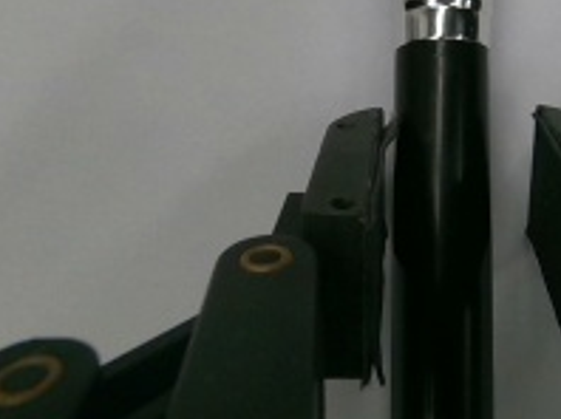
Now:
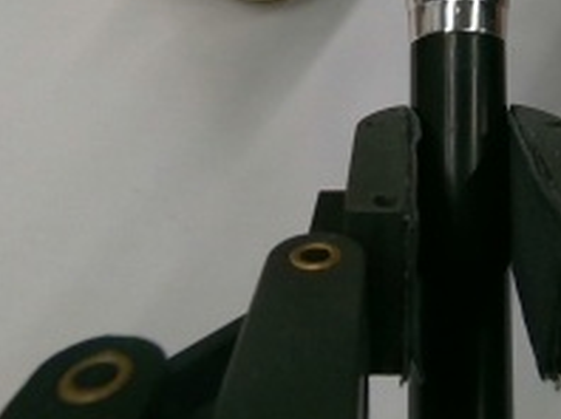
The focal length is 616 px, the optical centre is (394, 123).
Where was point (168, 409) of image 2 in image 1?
on the gripper
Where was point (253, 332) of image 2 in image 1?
on the gripper
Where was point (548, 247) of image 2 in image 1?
on the gripper
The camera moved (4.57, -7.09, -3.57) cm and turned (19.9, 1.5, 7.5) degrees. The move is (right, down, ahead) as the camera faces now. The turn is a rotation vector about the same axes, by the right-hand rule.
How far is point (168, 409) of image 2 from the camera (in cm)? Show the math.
Same point in image 1: it moves with the camera, so can't triangulate
Depth ≈ 6.0 cm
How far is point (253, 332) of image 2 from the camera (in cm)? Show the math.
Same point in image 1: it moves with the camera, so can't triangulate
Depth ≈ 5.8 cm
